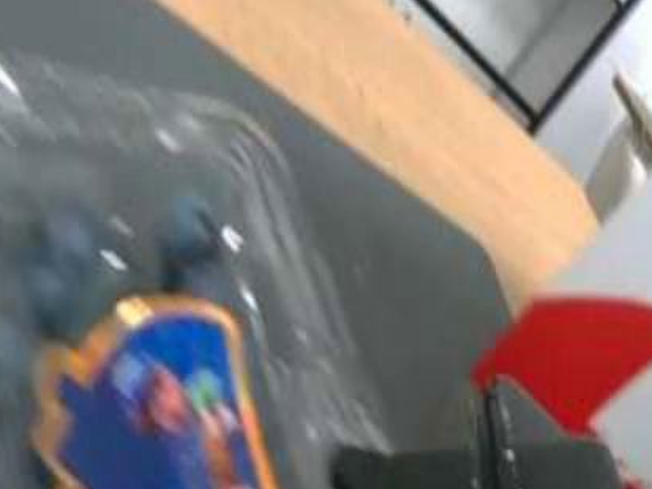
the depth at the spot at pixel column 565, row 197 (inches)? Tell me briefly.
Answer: Roughly 28.9 inches.
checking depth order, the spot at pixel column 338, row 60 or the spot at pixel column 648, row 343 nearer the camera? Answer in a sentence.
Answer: That would be the spot at pixel column 648, row 343.
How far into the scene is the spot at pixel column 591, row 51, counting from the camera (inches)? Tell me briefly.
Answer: Depth: 110.2 inches.
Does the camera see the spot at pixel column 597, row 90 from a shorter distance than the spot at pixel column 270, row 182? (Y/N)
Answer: N
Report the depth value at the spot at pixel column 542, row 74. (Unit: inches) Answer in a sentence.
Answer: The camera is 120.6 inches from the spot at pixel column 542, row 74.
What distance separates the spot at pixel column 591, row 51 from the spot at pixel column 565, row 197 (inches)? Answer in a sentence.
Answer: The distance is about 88.7 inches.
